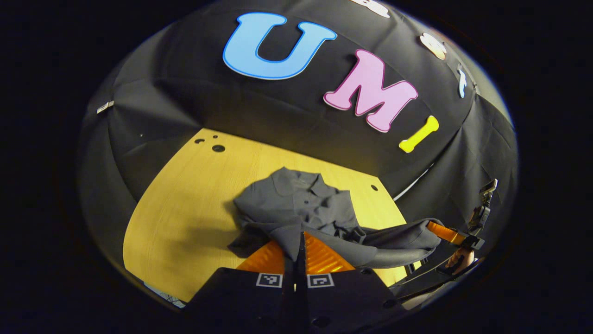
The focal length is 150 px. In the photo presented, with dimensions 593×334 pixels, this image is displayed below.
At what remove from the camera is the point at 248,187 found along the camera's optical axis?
1.490ft

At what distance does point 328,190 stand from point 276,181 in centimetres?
21.5

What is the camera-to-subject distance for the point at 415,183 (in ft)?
2.609

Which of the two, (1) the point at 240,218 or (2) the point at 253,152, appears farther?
(2) the point at 253,152

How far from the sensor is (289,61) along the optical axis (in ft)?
1.147

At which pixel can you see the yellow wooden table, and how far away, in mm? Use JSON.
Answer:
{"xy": [185, 217], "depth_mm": 287}

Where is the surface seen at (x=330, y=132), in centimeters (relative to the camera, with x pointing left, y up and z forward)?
(-14.9, 18.9, 61.0)

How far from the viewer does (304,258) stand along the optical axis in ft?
0.303

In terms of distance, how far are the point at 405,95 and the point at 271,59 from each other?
1.802ft

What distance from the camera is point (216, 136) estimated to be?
60.4 cm

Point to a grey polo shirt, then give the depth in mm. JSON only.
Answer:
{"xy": [301, 204], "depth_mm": 485}

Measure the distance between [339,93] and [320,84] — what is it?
7.8cm

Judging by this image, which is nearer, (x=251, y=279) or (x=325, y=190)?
(x=251, y=279)

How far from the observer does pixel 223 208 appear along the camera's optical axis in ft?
1.196

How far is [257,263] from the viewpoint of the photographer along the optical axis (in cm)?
8.3

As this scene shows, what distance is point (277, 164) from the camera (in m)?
0.613

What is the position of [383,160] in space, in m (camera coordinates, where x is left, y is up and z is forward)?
(-0.493, 0.068, 0.730)

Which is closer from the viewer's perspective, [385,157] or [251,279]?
[251,279]

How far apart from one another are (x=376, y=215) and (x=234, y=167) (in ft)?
2.114
